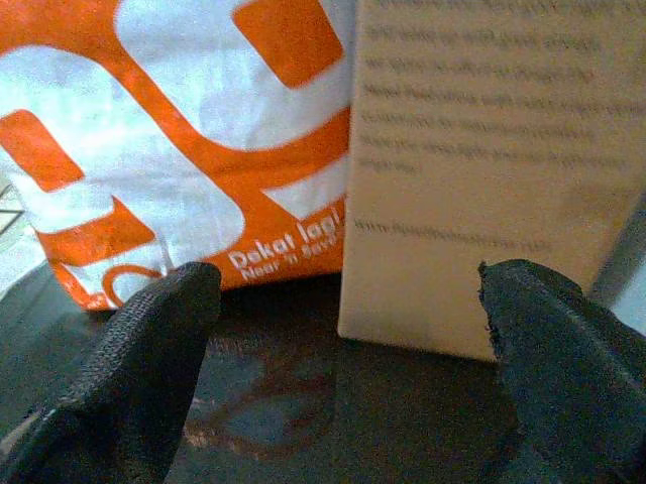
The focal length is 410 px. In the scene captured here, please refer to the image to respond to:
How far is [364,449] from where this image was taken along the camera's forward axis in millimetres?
297

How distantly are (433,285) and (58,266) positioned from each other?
338mm

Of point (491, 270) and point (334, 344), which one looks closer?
point (491, 270)

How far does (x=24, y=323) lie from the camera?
38.4cm

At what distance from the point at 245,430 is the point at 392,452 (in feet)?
0.361

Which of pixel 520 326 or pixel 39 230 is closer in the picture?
pixel 520 326

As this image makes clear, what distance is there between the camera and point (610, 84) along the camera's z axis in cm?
20.4

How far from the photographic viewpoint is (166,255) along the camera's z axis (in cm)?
34.3

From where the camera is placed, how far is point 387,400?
32.5cm

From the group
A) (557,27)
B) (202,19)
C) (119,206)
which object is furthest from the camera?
(119,206)

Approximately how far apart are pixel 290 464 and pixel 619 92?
0.997ft

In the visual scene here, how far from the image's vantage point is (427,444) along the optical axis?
11.84 inches

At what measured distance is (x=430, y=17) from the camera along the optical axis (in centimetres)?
19.9

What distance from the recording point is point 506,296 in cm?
9.2

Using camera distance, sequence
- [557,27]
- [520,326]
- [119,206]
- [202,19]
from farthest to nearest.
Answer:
[119,206], [202,19], [557,27], [520,326]

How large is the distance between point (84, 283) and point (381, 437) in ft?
0.962

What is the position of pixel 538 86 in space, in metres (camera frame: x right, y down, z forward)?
(0.112, -0.082, 0.209)

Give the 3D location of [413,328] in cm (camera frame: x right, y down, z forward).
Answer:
(7.4, 7.1, 33.7)

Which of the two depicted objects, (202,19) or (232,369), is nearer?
(202,19)

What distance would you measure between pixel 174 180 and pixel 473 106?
21.5 cm

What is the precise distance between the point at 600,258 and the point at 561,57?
13.8 cm

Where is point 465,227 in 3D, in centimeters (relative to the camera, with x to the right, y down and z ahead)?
(9.4, -1.0, 26.7)

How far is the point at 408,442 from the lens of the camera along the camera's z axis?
11.88 inches
